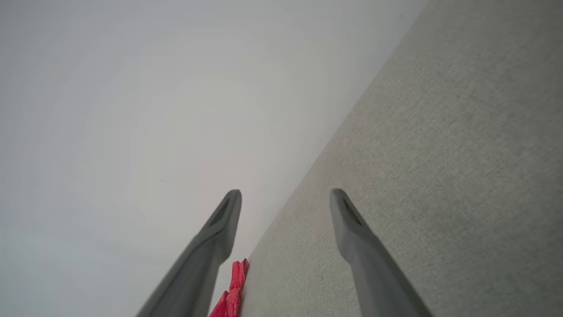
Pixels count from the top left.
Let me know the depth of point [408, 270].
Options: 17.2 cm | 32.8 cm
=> 17.2 cm
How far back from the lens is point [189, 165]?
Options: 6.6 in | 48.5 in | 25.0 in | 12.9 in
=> 25.0 in
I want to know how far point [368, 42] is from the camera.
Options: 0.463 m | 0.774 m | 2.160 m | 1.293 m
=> 0.463 m
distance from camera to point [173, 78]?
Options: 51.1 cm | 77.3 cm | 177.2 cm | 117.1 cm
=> 51.1 cm
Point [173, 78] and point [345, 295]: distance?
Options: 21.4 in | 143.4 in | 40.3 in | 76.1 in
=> 21.4 in
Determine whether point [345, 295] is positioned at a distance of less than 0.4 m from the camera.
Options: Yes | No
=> Yes
